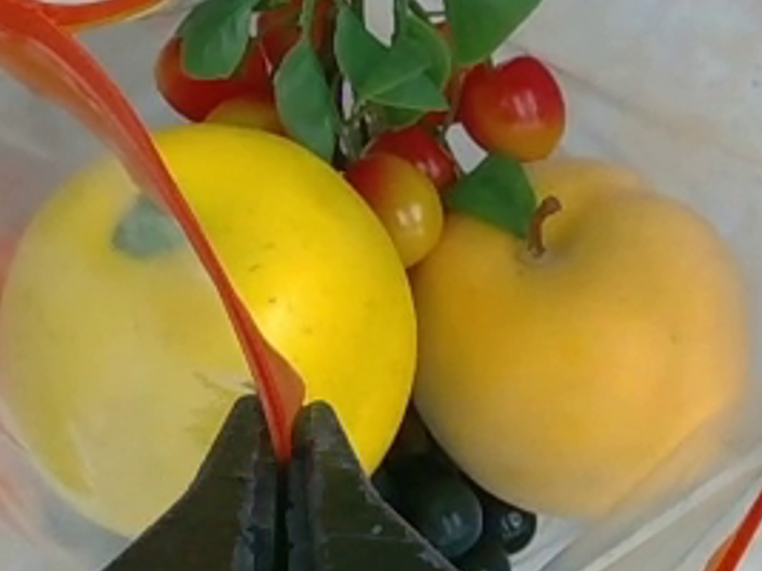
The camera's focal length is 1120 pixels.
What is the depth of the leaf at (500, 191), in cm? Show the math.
Real size ≈ 1.7 cm
Endpoints: (462, 176), (533, 205)
Size in pixels = √((533 − 462)² + (205 − 176)²) = 77 px
Depth = focal length × real size ÷ size in pixels = 1120 × 1.7 ÷ 77 = 24.7 cm
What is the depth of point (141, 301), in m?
0.178
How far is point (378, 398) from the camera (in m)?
0.195
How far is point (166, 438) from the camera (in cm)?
17.6
